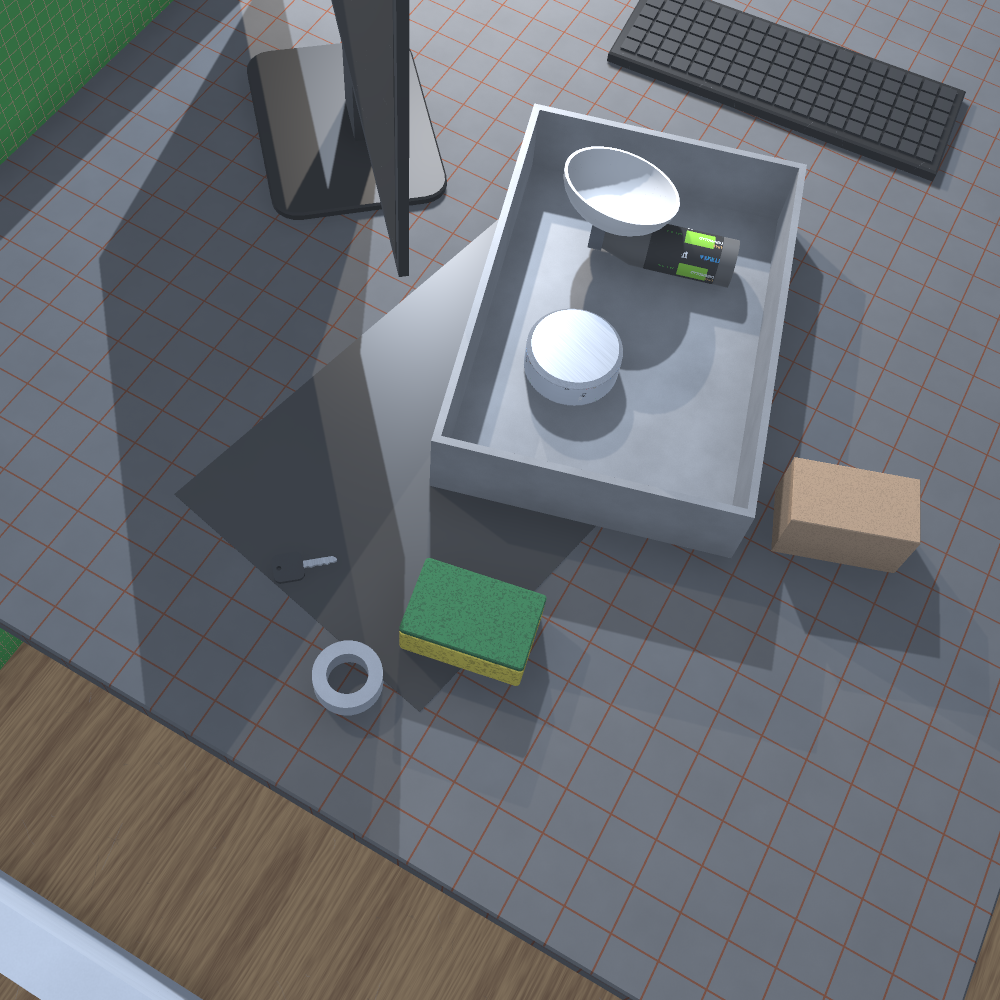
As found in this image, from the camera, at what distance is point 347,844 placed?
1.517 metres

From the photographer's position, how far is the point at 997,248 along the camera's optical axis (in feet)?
3.818

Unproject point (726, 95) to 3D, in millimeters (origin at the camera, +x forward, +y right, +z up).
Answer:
(1217, 234, 417)

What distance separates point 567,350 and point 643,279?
13.9cm

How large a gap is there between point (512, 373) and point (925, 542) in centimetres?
38.4

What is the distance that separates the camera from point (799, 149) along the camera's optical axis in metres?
1.207

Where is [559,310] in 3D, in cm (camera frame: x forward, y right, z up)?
(104.5, 5.3, 16.8)

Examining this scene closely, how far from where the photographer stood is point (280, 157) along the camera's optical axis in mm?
1140

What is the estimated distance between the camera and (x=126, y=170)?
113.2 centimetres

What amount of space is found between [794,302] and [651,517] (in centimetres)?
30.0

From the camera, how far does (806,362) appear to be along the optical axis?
108.4 centimetres

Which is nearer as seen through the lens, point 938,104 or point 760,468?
point 760,468

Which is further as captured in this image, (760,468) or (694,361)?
(694,361)

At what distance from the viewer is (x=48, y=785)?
152.5 cm

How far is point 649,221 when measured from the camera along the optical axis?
1079 mm

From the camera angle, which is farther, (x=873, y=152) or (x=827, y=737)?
(x=873, y=152)

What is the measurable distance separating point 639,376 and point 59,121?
0.621m
